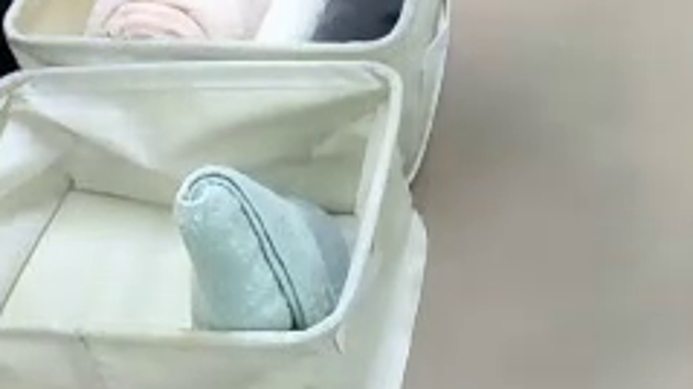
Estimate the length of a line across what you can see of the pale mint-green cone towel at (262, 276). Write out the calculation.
True size ≈ 7.1 cm
Edge pixels: (262, 187), (262, 329)
Size in pixels = 329 − 187 = 142 px
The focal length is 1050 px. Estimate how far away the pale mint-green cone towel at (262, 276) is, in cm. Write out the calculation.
Depth = focal length × true size ÷ size in pixels = 1050 × 7.1 ÷ 142 = 52.5 cm
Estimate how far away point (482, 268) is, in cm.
67.2
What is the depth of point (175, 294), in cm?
68.8
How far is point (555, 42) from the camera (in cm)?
80.7
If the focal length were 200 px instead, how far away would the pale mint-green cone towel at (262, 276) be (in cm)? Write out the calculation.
Depth = focal length × true size ÷ size in pixels = 200 × 7.1 ÷ 142 = 10.0 cm
